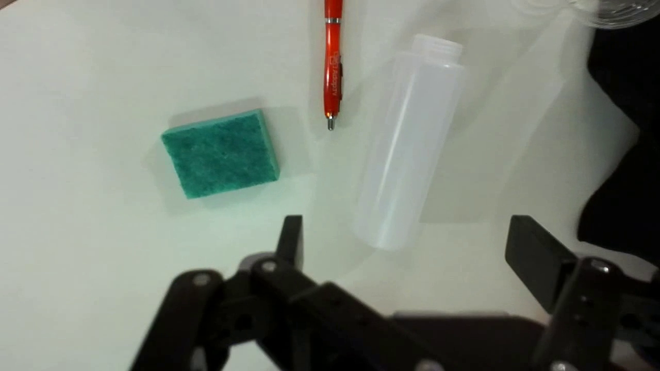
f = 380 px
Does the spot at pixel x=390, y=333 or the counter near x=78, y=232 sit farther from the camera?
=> counter near x=78, y=232
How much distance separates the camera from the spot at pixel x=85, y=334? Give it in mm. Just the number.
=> 406
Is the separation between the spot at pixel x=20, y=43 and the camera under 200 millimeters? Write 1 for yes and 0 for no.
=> 0
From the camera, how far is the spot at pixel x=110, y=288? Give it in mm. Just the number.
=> 382
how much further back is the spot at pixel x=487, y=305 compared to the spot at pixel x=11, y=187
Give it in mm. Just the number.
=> 80
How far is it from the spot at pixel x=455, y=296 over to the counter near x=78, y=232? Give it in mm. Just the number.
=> 381
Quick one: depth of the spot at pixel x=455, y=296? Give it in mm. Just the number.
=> 407
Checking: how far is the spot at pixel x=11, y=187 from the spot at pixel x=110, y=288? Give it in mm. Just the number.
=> 127
